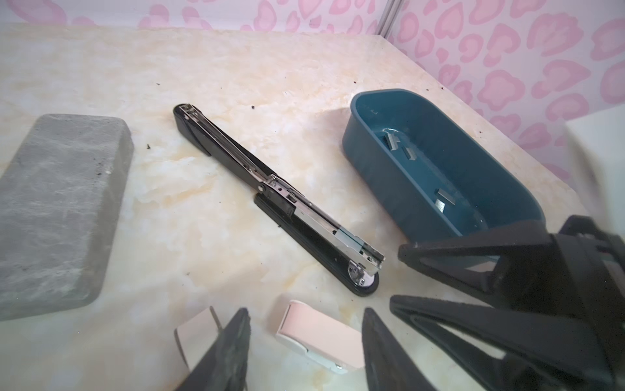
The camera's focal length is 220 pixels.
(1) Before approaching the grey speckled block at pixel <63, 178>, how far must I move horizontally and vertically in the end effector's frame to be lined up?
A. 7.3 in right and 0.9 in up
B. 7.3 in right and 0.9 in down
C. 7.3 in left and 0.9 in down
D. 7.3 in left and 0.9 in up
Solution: D.
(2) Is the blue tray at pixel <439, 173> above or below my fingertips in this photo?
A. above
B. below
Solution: A.
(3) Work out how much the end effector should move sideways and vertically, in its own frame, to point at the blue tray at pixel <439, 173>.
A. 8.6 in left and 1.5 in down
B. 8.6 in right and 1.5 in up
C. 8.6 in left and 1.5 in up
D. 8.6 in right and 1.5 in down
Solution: D.
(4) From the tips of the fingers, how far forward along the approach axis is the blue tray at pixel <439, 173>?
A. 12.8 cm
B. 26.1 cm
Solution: B.
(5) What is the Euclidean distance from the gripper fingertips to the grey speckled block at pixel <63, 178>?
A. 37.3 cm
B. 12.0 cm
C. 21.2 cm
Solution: C.
